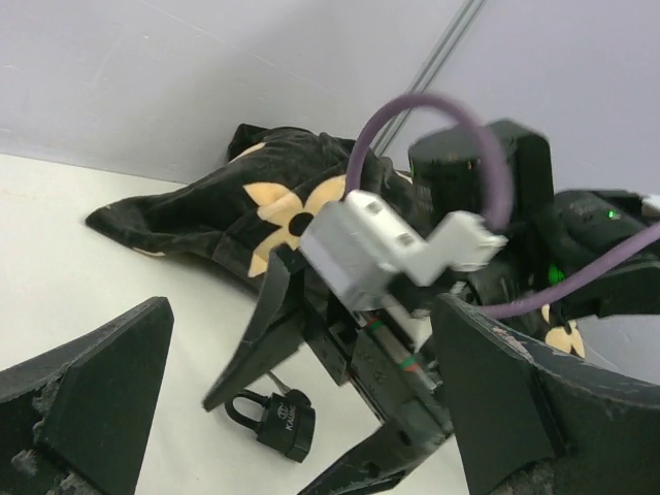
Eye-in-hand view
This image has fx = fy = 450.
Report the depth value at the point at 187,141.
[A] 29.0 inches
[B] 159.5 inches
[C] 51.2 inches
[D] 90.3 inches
A
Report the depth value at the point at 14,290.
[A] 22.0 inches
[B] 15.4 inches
B
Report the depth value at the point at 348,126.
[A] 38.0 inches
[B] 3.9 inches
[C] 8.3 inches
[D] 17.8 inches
A
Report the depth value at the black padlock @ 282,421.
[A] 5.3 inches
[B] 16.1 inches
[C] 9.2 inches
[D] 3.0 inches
B
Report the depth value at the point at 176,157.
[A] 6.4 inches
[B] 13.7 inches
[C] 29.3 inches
C
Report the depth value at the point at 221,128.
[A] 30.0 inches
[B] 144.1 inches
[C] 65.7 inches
A
